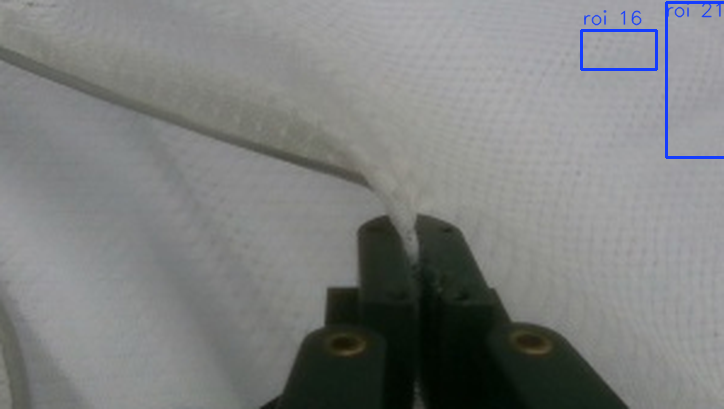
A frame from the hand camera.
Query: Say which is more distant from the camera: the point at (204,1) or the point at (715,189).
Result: point at (715,189)
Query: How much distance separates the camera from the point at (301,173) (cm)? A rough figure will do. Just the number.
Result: 21
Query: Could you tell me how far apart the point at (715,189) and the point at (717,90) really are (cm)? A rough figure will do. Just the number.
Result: 7
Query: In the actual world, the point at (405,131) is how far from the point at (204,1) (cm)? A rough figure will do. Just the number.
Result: 10
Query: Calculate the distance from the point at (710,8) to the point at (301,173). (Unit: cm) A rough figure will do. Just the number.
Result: 28
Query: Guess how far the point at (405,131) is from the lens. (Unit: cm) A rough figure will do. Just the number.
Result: 23
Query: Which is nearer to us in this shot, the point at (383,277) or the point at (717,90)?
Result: point at (383,277)
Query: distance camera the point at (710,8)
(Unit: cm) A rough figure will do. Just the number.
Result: 32
